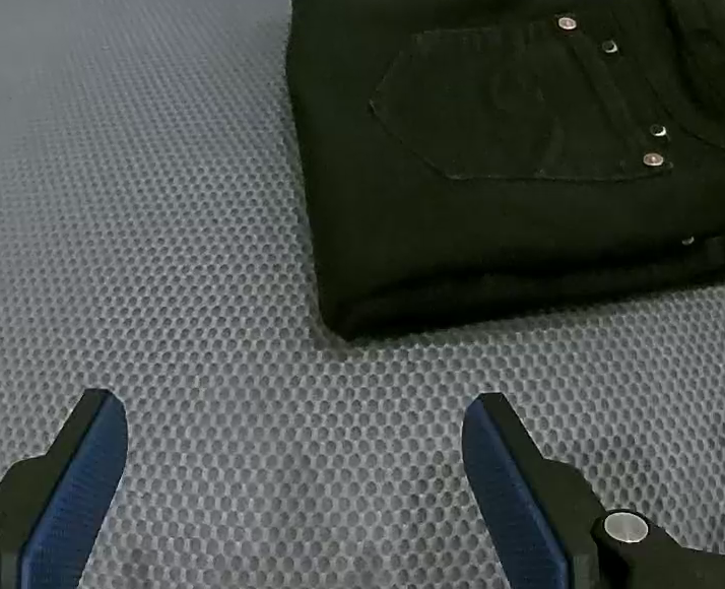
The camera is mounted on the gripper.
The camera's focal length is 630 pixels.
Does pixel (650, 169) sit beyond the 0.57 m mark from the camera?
No.
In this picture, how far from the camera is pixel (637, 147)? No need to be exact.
0.27 m.
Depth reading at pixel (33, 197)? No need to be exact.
0.29 m.
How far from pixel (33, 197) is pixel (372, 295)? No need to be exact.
0.19 m.
